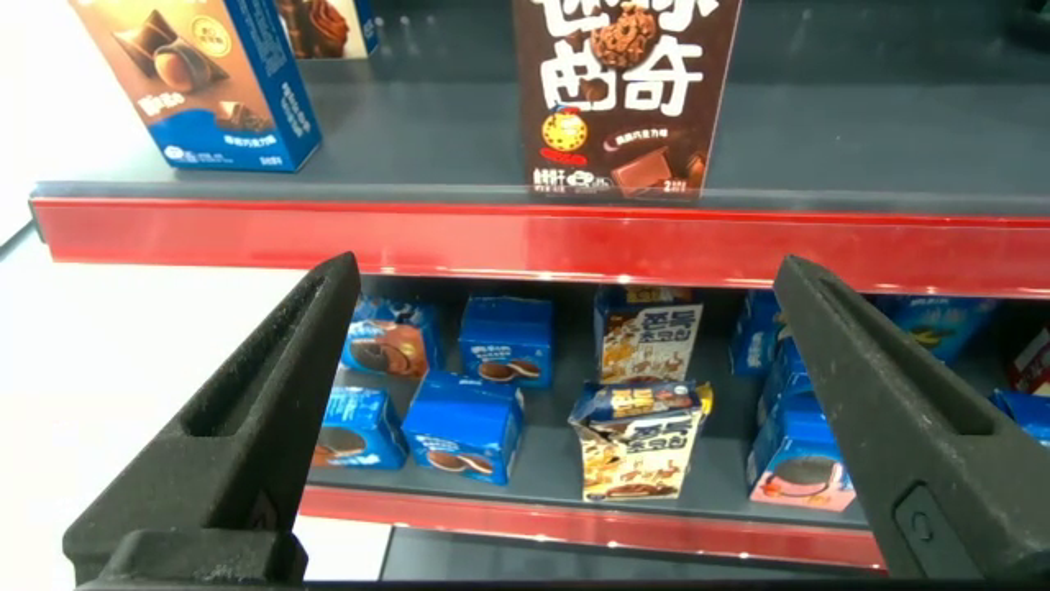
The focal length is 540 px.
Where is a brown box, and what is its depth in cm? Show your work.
Location: (620, 59)
Edges: (520, 100), (719, 100)
Apparent span = 719 - 520 = 199 px
Real span: about 8.8 cm
Depth = focal length * real span / apparent span = 540 * 8.8 / 199 = 23.9 cm
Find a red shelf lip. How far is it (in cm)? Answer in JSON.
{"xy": [957, 255], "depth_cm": 26.3}
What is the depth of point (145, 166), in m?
0.321
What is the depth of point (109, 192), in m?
0.310
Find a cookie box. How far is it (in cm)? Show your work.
Location: (465, 421)
Edges: (408, 413), (519, 438)
Apparent span = sqrt((519 - 408)^2 + (438 - 413)^2) = 114 px
Real span: about 11.8 cm
Depth = focal length * real span / apparent span = 540 * 11.8 / 114 = 55.9 cm
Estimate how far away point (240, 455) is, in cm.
7.5
